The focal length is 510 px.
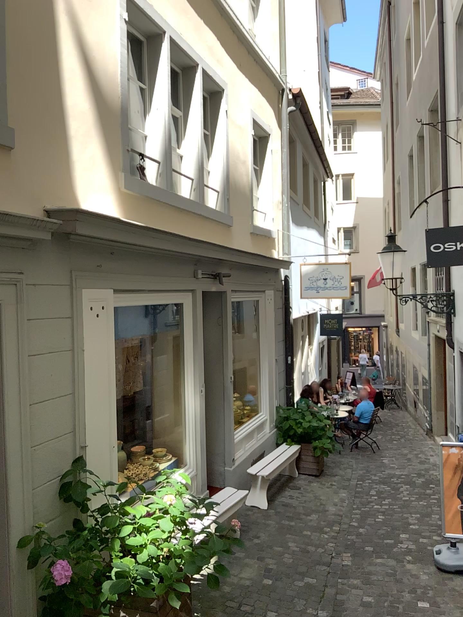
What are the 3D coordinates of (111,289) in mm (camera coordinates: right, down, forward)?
(-970, -139, 4105)

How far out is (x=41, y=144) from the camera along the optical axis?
3.33 m

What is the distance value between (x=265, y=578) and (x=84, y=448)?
2.06m

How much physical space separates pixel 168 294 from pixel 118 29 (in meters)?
2.29

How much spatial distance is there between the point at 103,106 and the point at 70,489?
9.40ft

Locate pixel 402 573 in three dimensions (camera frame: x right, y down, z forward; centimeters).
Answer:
(152, 238, 459)

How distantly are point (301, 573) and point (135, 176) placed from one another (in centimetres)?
382

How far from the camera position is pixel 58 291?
3.47m

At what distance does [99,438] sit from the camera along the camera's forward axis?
12.9ft

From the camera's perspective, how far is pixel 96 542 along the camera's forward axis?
126 inches

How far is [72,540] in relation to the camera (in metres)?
3.23

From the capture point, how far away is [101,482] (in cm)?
361

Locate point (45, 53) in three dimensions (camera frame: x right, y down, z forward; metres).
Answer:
(-1.22, -1.66, 3.38)

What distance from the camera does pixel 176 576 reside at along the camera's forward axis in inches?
122

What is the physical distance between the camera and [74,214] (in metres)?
3.41

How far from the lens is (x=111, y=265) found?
4109 millimetres

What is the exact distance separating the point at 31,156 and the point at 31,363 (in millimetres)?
1310
